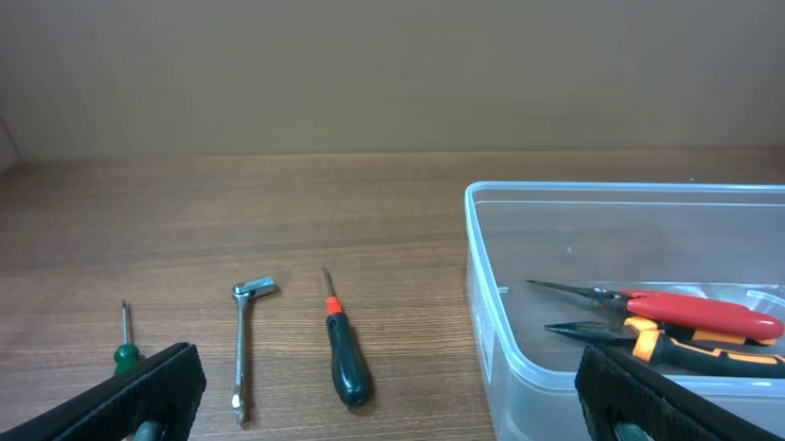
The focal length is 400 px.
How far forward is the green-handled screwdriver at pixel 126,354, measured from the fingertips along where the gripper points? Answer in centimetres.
Around 14.1 centimetres
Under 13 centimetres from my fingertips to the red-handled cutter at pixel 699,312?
No
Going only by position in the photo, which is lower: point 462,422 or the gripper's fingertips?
Point 462,422
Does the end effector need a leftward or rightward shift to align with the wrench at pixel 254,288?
Left
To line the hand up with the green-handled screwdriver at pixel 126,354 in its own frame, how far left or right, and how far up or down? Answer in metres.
Left 0.191 metres, then down 0.138 metres
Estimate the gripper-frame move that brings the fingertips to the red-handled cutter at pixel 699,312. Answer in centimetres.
Right 22.6 centimetres, then down 11.6 centimetres, then forward 16.2 centimetres
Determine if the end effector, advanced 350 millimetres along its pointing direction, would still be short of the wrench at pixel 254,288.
No
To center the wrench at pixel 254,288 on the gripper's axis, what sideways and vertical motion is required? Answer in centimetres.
Left 12.2 centimetres, then down 13.3 centimetres
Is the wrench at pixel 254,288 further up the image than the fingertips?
Yes
